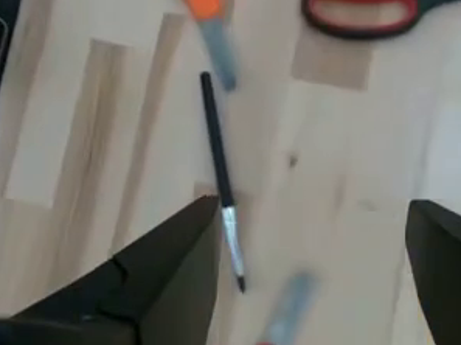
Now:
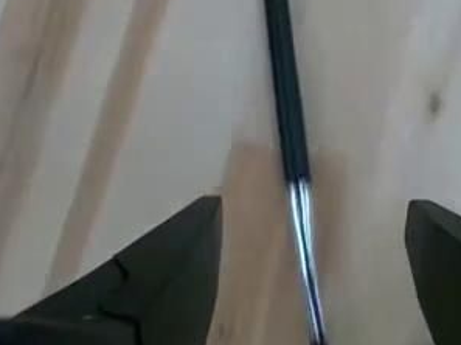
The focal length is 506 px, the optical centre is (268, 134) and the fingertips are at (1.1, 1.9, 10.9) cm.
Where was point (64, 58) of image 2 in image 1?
[105, 149]
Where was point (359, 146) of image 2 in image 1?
[254, 187]
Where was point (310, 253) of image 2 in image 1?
[234, 239]
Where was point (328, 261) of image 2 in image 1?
[243, 243]
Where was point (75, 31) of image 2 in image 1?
[109, 134]
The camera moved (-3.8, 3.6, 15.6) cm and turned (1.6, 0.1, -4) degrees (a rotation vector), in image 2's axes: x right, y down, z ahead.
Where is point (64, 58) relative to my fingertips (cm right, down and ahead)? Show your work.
Same point in image 1: (105, 149)
Lens distortion: small
Corrected for the turn = (105, 149) rotated by (-1.6, -0.1, 4) degrees = (103, 152)
Parallax in y = 152 - 58 = 94 px
Pixels from centre = 152 - 134 = 18 px
Depth = (focal length · move down - pixels from centre · move ahead) / parallax = (506 · 3.6 - 18 · 15.6) / 94 = (1821.6 - 280.8) / 94 = 1540.8 / 94 = 16.4 cm
Right of the camera = (x - centre x) · depth / focal length = (64 - 268) · 16.4 / 506 = -6.6 cm
Down from the camera = (y - centre y) · depth / focal length = (58 - 134) · 16.4 / 506 = -2.5 cm
From the fingertips = (right, down, depth) - fingertips = (-6.6, -2.5, 16.4) - (1.1, 1.9, 10.9) = (-7.7, -4.4, 5.5) cm
Between the fingers? no
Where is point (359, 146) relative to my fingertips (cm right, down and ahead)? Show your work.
Same point in image 1: (254, 187)
Lens distortion: small
Corrected for the turn = (254, 187) rotated by (-1.6, -0.1, 4) degrees = (249, 200)
Parallax in x = 249 - 359 = -110 px
Pixels from centre = 249 - 268 = -19 px
Depth = (focal length · move right - pixels from centre · move ahead) / parallax = (506 · (-3.8) - (-19) · 15.6) / (-110) = (-1922.8 - (-296.4)) / (-110) = -1626.4 / (-110) = 14.8 cm
Right of the camera = (x - centre x) · depth / focal length = (359 - 268) · 14.8 / 506 = 2.7 cm
Down from the camera = (y - centre y) · depth / focal length = (146 - 134) · 14.8 / 506 = 0.4 cm
From the fingertips = (right, down, depth) - fingertips = (2.7, 0.4, 14.8) - (1.1, 1.9, 10.9) = (1.6, -1.5, 3.9) cm
Between the fingers? no
